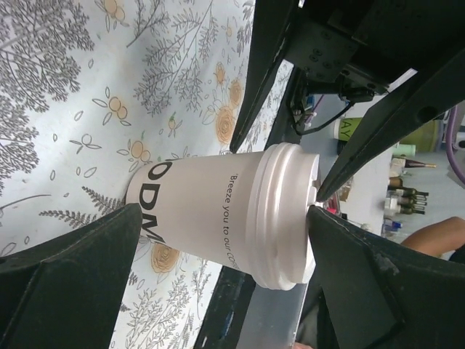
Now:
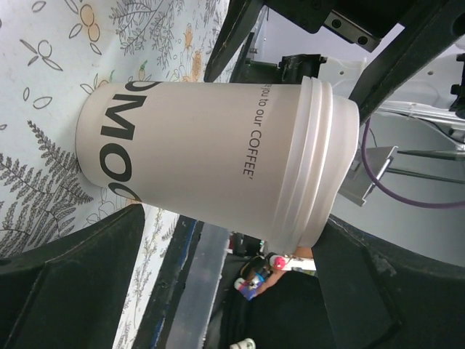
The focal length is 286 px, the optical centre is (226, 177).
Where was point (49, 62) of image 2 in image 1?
[91, 146]
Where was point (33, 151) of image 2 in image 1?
[88, 204]
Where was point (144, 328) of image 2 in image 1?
[210, 319]
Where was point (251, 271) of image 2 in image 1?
hidden
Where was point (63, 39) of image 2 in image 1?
[99, 128]
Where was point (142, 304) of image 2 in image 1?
[204, 300]
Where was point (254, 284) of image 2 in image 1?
hidden
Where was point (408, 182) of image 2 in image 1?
out of view
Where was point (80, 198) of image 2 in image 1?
hidden
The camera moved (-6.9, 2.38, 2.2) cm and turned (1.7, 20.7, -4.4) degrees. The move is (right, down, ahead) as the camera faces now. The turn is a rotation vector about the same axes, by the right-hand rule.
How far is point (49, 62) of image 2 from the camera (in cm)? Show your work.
Match in image 1: (91, 146)
Lens distortion: small
Corrected for the turn = (91, 146) rotated by (-1.7, -20.7, 4.4) degrees = (-65, 129)
Shift in x = -65 - 49 = -114 px
Pixels from centre = -65 - 226 = -291 px
Depth = (focal length * move right - pixels from centre * move ahead) / shift = (286 * (-6.9) - (-291) * 2.2) / (-114) = (-1973.4 - (-640.2)) / (-114) = -1333.2 / (-114) = 11.7 cm
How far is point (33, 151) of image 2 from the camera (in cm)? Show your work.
Match in image 1: (88, 204)
Lens distortion: small
Corrected for the turn = (88, 204) rotated by (-1.7, -20.7, 4.4) degrees = (-79, 204)
Shift in x = -79 - 33 = -112 px
Pixels from centre = -79 - 226 = -305 px
Depth = (focal length * move right - pixels from centre * move ahead) / shift = (286 * (-6.9) - (-305) * 2.2) / (-112) = (-1973.4 - (-671)) / (-112) = -1302.4 / (-112) = 11.6 cm
